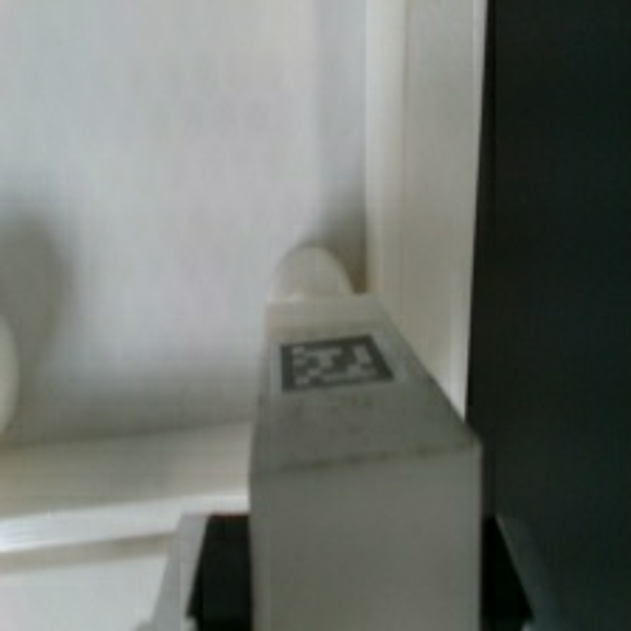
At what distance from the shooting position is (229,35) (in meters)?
0.135

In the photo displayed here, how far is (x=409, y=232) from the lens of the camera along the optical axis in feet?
0.409

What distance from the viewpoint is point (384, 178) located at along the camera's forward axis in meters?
0.121

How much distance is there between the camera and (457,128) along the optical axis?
0.120m

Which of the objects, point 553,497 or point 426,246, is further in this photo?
point 553,497

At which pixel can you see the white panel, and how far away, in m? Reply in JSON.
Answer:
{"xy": [142, 170], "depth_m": 0.140}

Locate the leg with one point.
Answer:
(353, 466)

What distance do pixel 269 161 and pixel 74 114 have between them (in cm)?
5.9

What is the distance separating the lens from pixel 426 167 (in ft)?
0.398

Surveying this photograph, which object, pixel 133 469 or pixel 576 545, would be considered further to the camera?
pixel 576 545

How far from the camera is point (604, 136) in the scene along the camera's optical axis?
0.152 meters

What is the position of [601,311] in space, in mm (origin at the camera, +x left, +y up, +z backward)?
(-104, 0, -165)

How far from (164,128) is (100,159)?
2.1 cm

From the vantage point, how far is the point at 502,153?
5.91 inches

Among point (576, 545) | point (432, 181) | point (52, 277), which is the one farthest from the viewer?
point (576, 545)

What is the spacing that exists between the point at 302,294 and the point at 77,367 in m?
0.079

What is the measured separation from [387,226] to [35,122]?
0.107 metres

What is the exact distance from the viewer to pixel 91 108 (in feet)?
0.444

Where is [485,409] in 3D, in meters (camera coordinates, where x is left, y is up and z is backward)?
(-0.062, -0.021, -0.168)
